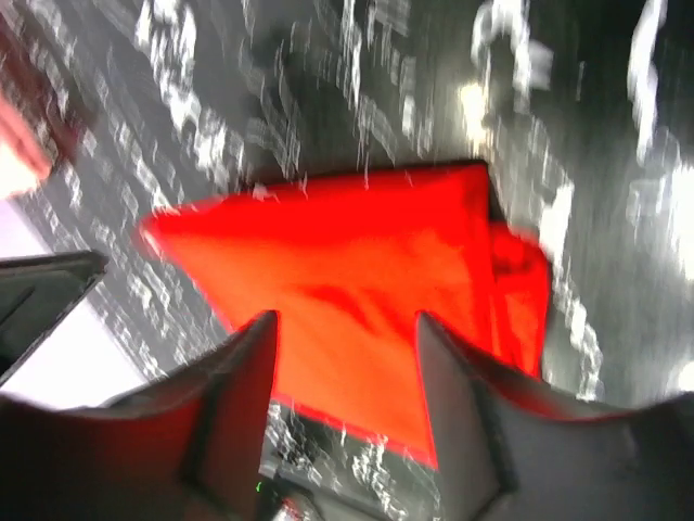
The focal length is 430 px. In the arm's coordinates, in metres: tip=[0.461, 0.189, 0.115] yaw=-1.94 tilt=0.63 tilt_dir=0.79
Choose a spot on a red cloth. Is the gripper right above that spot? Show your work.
Red cloth: pixel (345, 257)
Where the gripper would land: (431, 233)
Error right in the image ≈ -0.045 m
Error up in the image ≈ -0.027 m
Image right, in the arm's axes = (cos(yaw), sin(yaw)) = (cos(-1.94), sin(-1.94)) = (-0.361, -0.933)
Image up, in the arm's axes = (-sin(yaw), cos(yaw)) = (0.933, -0.361)
Move = error right × image right + error up × image up = -0.045 × (-0.361, -0.933) + (-0.027) × (0.933, -0.361) = (-0.009, 0.052) m
New position = tip + move = (0.461, 0.189) + (-0.009, 0.052) = (0.452, 0.241) m
Distance to move = √((-0.009)² + 0.052²) = 0.053 m
Lined up (within 0.02 m)? 0.053 ≥ 0.02, so no
